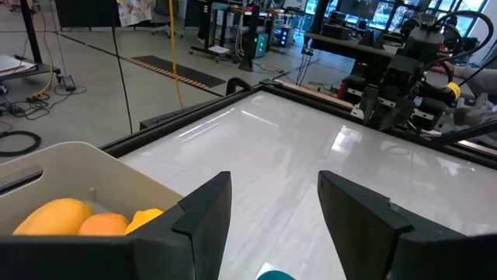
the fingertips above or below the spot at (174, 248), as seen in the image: Above.
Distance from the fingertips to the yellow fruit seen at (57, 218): 23.0 cm.
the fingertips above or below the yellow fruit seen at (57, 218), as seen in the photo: Above.
